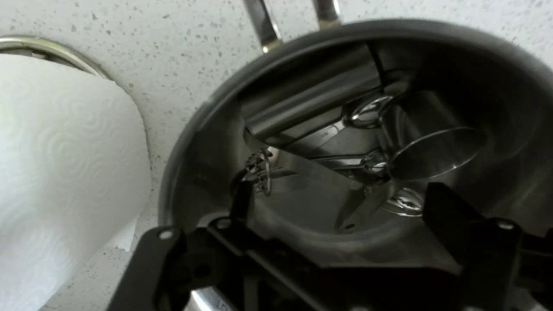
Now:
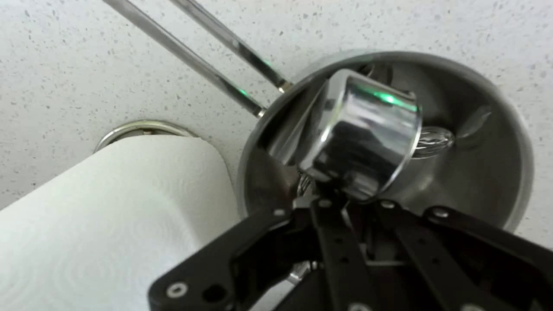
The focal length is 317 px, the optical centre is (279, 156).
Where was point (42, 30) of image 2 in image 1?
out of view
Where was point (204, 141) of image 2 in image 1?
[120, 87]
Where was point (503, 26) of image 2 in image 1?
[539, 32]
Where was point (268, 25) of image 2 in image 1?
out of view
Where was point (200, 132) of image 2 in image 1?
[118, 75]
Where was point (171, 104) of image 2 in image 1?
[83, 24]
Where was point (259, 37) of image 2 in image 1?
out of view
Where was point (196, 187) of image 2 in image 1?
[76, 145]
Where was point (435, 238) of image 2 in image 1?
on the gripper
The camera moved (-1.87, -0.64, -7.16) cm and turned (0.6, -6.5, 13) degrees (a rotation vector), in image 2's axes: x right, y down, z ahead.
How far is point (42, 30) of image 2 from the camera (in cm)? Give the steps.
In image 1: out of view, so can't triangulate
Estimated depth: about 26.8 cm
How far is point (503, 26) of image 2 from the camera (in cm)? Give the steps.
In image 1: (539, 32)
Lens distortion: small
Without the rotation = (539, 32) rotated by (-0.6, 6.5, -13) degrees = (564, -42)
Disparity in y = -42 - 26 = -68 px
Pixels from centre = -42 - 156 = -198 px
Depth = (focal length * move down - pixels from centre * move ahead) / disparity = (317 * (-0.64) - (-198) * (-7.16)) / (-68) = (-202.88 - 1417.68) / (-68) = -1620.56 / (-68) = 23.8 cm
